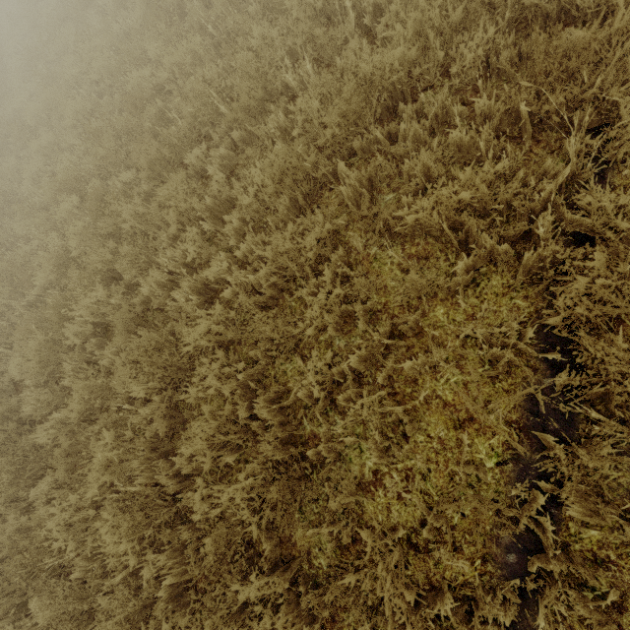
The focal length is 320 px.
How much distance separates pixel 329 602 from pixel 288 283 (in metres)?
2.87

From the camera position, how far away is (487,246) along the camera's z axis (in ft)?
8.27

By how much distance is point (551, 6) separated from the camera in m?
2.85

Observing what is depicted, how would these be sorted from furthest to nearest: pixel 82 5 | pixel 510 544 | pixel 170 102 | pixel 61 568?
pixel 82 5 > pixel 170 102 > pixel 61 568 > pixel 510 544

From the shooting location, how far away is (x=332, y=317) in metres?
3.01

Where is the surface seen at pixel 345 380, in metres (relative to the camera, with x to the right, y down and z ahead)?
(0.29, 0.63, 3.03)

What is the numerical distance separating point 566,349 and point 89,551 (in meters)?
5.10

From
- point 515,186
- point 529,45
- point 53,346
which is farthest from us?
point 53,346

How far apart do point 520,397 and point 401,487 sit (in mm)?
1177

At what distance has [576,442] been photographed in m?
2.18

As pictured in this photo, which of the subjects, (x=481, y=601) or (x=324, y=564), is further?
(x=324, y=564)

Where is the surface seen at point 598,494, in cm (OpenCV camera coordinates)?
(183, 116, 203)

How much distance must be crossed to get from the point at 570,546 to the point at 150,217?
555 cm

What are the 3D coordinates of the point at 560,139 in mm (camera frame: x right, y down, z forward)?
(2127, -1522, 2729)

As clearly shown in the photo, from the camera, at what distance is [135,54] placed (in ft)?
20.5

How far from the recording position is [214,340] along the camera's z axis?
133 inches

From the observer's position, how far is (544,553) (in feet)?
6.91

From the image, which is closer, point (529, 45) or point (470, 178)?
point (470, 178)

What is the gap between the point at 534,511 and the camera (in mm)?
2049

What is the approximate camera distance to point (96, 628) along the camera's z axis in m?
3.26

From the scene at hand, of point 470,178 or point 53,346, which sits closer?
point 470,178

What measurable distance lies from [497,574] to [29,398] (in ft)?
20.3

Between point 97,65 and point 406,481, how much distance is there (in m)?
9.31
